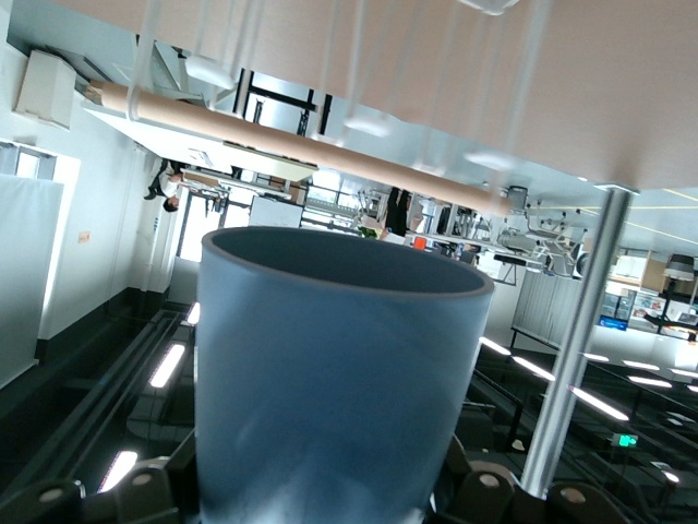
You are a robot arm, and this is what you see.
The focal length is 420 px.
From the camera's point of view, is the dowel at pixel 293,147 more than 10 centimetres away?
yes

So how far away from us is the cup at pixel 337,371 in this picture? Don't use digits.
eight centimetres

Which would the camera see as farther away: the spot at 570,155 or the spot at 413,266?
the spot at 570,155

Check: the spot at 485,124 nearer than 97 centimetres to camera?
yes

Check: the spot at 623,169 nearer than 40 centimetres to camera?
no

distance camera the spot at 399,59
Don't use digits.
forty-seven centimetres

Estimate the distance from the camera to the spot at 432,278. Don't use digits.
fourteen centimetres

